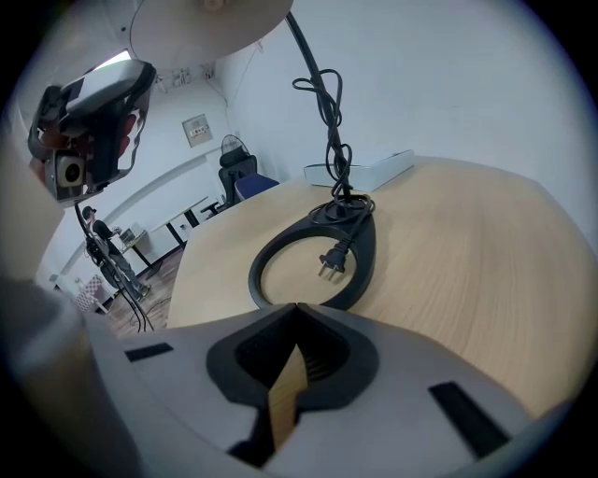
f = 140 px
quick q: the spot at [279, 146] under 200 centimeters from the cam?
Answer: yes
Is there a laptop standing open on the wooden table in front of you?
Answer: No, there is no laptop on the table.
Compute the depth of the black plug near [329, 265] in camera coordinates. Give it in centimetres.
Answer: 14.9 centimeters
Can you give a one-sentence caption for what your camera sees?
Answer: A desk lamp with its black cord wound around its stem stands on a light wooden table in a white-walled room.
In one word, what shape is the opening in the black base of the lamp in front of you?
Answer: Round
Find the depth of the spot at [429, 215]. Give it in centimetres.
Answer: 17.5 centimeters
